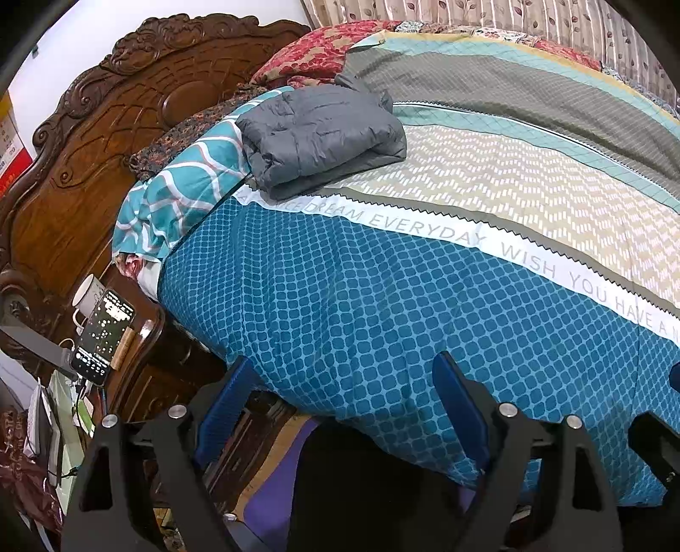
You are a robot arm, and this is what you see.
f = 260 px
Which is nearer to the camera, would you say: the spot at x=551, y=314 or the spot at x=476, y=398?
The spot at x=476, y=398.
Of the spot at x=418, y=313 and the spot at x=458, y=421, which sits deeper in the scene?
The spot at x=418, y=313.
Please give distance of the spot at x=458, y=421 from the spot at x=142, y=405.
19.2 inches.
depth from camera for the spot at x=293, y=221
14.2 inches.
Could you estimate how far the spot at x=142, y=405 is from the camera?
13.0 inches.
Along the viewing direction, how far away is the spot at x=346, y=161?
14.8 inches.
